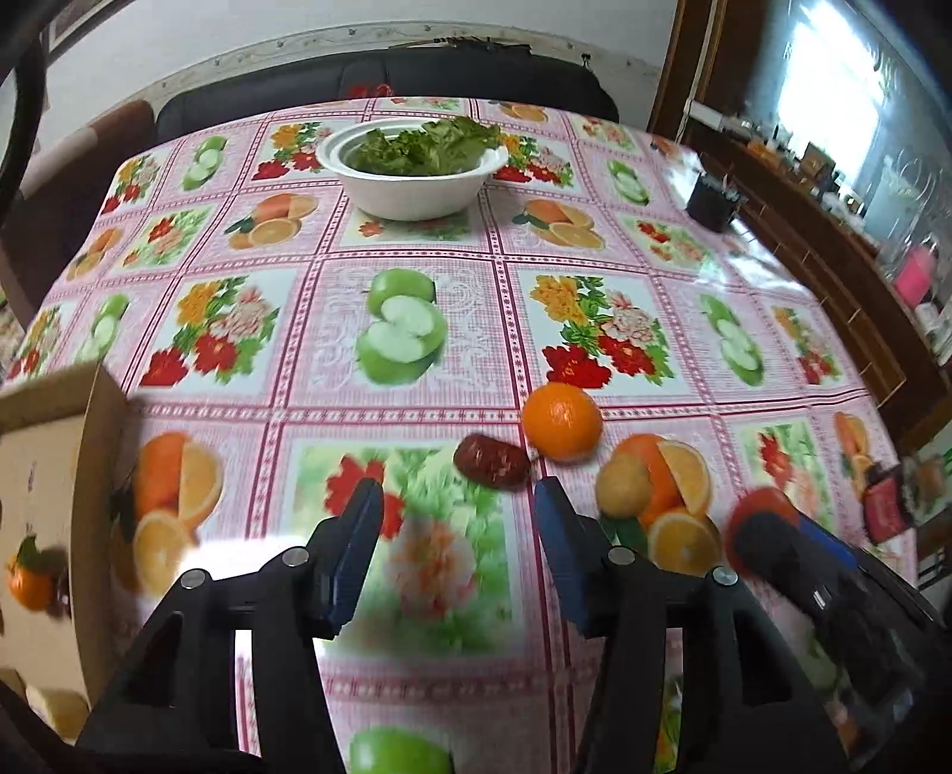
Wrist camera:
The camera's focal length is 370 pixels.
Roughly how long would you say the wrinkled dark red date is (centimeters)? 3.2 cm
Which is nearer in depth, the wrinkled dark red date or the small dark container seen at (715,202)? the wrinkled dark red date
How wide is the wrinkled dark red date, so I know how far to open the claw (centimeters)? 2.0 cm
